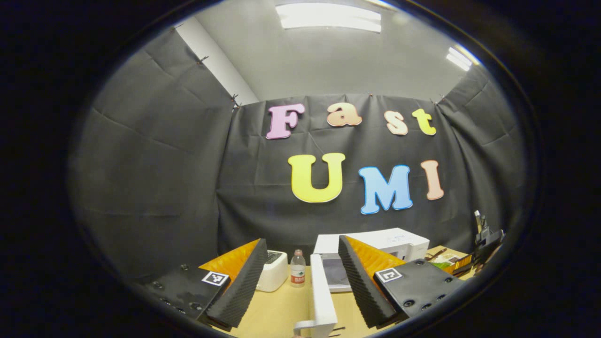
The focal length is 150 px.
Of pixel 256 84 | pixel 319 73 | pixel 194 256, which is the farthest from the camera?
pixel 256 84

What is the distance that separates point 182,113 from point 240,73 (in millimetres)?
2101

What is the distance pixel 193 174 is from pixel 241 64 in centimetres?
232.5

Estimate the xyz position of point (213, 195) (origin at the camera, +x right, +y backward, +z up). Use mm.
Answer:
(-598, -914, -191)

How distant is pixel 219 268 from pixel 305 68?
2753 millimetres

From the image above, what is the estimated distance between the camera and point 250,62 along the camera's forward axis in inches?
68.67

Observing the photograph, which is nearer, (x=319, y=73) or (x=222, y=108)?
(x=222, y=108)

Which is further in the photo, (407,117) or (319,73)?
(319,73)

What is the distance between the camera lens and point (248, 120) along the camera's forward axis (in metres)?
1.174

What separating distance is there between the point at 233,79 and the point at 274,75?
733mm

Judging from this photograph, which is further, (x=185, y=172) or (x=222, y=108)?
(x=222, y=108)

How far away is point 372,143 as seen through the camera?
3.099 ft

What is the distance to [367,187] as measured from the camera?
2.834 feet

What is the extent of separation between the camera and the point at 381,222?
2.573 feet

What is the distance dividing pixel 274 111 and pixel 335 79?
1.710 metres

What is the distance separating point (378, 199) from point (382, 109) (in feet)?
2.745

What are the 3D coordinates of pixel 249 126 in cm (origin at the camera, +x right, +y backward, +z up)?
(-41.6, -114.6, 42.3)

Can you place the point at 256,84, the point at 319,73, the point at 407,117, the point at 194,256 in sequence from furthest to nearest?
the point at 256,84 → the point at 319,73 → the point at 407,117 → the point at 194,256

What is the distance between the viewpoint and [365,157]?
0.924 metres

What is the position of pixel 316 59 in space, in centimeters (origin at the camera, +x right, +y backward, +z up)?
(26.7, -171.4, 200.8)

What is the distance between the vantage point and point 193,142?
779mm

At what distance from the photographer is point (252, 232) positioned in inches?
33.74

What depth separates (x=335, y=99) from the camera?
3.747 ft
